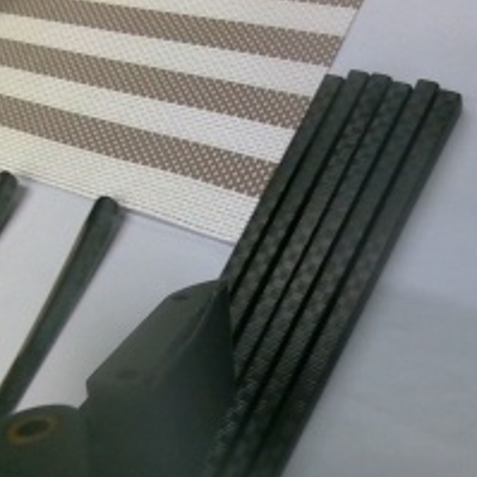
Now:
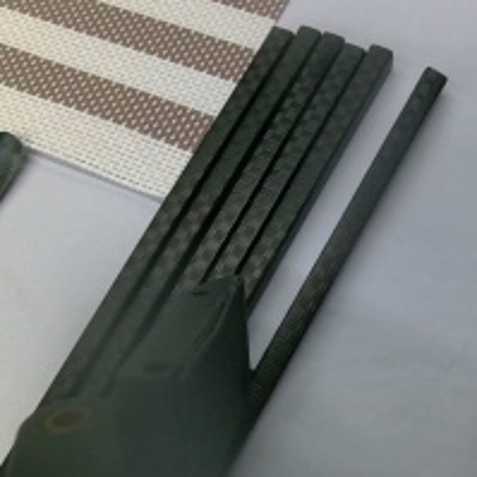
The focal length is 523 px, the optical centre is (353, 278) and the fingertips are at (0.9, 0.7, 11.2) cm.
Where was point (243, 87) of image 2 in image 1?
[301, 134]
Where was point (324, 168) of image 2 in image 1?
[380, 203]
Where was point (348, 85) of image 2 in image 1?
[397, 121]
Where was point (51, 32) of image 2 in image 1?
[139, 104]
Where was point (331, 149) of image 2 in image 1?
[385, 184]
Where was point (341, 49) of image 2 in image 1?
[388, 87]
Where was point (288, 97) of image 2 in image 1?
[341, 138]
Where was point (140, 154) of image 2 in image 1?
[214, 204]
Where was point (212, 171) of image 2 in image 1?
[276, 214]
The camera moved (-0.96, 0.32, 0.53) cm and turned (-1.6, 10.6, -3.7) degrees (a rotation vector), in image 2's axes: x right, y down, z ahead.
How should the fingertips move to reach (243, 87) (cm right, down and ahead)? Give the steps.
In image 1: (301, 134)
Lens distortion: small
With the camera's turn undone = (301, 134) rotated by (1.6, -10.6, 3.7) degrees = (210, 106)
Shift in x = 210 - 243 = -33 px
Pixels from centre = 210 - 353 = -143 px
Depth = (focal length * move right - pixels from centre * move ahead) / shift = (523 * (-0.96) - (-143) * 0.53) / (-33) = (-502.08 - (-75.79)) / (-33) = -426.29 / (-33) = 12.9 cm
Right of the camera = (x - centre x) * depth / focal length = (243 - 353) * 12.9 / 523 = -2.7 cm
Down from the camera = (y - centre y) * depth / focal length = (87 - 278) * 12.9 / 523 = -4.7 cm
From the fingertips = (right, down, depth) - fingertips = (-2.7, -4.7, 12.9) - (0.9, 0.7, 11.2) = (-3.6, -5.4, 1.7) cm
Between the fingers? no
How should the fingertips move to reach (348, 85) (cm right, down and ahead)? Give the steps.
In image 1: (397, 121)
Lens distortion: small
With the camera's turn undone = (397, 121) rotated by (1.6, -10.6, 3.7) degrees = (311, 105)
Shift in x = 311 - 348 = -37 px
Pixels from centre = 311 - 353 = -42 px
Depth = (focal length * move right - pixels from centre * move ahead) / shift = (523 * (-0.96) - (-42) * 0.53) / (-37) = (-502.08 - (-22.26)) / (-37) = -479.82 / (-37) = 13.0 cm
Right of the camera = (x - centre x) * depth / focal length = (348 - 353) * 13.0 / 523 = -0.1 cm
Down from the camera = (y - centre y) * depth / focal length = (85 - 278) * 13.0 / 523 = -4.8 cm
From the fingertips = (right, down, depth) - fingertips = (-0.1, -4.8, 13.0) - (0.9, 0.7, 11.2) = (-1.0, -5.5, 1.8) cm
Between the fingers? no
